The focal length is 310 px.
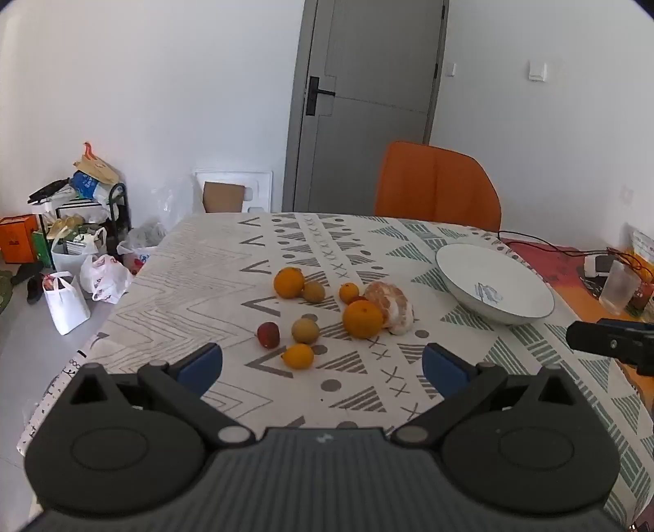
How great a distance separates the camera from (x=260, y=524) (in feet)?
0.114

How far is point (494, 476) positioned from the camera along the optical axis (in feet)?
0.135

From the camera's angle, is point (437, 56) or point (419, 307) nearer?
point (419, 307)

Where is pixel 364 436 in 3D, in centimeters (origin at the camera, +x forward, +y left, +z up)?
(5.9, -0.9, -3.5)

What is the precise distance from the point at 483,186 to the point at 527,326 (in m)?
0.694

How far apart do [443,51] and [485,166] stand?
2.885 ft

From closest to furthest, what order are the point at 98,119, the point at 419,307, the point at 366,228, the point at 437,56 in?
1. the point at 419,307
2. the point at 366,228
3. the point at 98,119
4. the point at 437,56

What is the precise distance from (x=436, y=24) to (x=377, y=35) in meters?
0.432

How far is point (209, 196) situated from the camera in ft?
5.393

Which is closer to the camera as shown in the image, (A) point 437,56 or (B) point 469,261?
(B) point 469,261

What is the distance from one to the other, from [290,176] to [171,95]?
0.872 metres

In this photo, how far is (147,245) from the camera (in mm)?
1460

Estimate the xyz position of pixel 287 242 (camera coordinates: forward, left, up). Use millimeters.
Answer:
(495, 61, 52)

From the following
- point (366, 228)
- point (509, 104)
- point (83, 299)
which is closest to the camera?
point (366, 228)

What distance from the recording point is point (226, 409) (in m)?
0.224

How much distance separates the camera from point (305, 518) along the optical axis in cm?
3.7

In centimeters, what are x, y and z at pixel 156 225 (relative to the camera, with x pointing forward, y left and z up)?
(154.7, 96.9, 27.8)

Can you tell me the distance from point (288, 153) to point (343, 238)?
131.3 centimetres

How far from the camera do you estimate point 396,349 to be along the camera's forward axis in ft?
1.029

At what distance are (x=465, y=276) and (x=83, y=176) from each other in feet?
6.209

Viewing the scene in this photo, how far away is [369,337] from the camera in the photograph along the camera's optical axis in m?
0.319

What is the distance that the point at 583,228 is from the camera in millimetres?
762

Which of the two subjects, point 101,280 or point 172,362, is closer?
point 172,362
